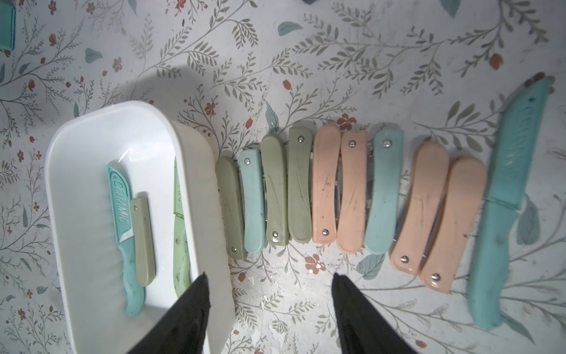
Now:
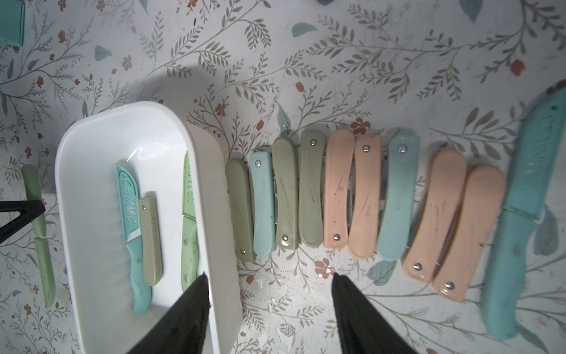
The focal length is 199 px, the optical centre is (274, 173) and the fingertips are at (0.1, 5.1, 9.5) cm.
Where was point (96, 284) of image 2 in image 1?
[88, 285]
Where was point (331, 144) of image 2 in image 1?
[318, 141]
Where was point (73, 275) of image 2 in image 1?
[64, 277]
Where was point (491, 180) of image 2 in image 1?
[473, 172]
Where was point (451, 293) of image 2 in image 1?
[437, 284]
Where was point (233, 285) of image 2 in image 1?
[225, 283]
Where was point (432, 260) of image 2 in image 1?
[419, 252]
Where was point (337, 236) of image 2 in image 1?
[326, 231]
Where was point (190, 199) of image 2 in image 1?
[180, 198]
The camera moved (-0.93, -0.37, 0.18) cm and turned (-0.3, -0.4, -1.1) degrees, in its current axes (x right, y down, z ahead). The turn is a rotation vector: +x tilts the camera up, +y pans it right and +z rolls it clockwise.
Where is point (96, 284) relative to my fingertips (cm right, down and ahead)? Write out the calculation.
In image 1: (88, 285)
Lens distortion: small
With the camera's turn undone = (88, 285) rotated by (0.3, 0.4, 1.1) degrees = (89, 279)
Parallax in x = 89 - 96 = -7 px, too small to triangulate
Depth by eye ≈ 21.1 cm
Right of the camera ≈ -18.9 cm
Down from the camera ≈ 11.0 cm
Offset = (right, down, depth) - fingertips = (-18.9, 11.0, 21.1) - (0.1, 5.1, 9.5) = (-19.0, 5.9, 11.6) cm
Between the fingers? no
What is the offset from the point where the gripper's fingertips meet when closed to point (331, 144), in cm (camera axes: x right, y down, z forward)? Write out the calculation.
In image 1: (318, 141)
Lens distortion: small
With the camera's turn undone = (318, 141) rotated by (0.3, 0.4, 1.1) degrees = (320, 141)
Parallax in x = 320 - 331 = -11 px
Pixels from centre = 320 - 274 = 46 px
Depth = (focal length * move right - pixels from centre * move ahead) / parallax = (199 * (-0.93) - 46 * 0.18) / (-11) = (-185.07 - 8.28) / (-11) = -193.35 / (-11) = 17.6 cm
Right of the camera ≈ 5.1 cm
Down from the camera ≈ -2.4 cm
Offset = (right, down, depth) - fingertips = (5.1, -2.4, 17.6) - (0.1, 5.1, 9.5) = (5.0, -7.5, 8.1) cm
Between the fingers? no
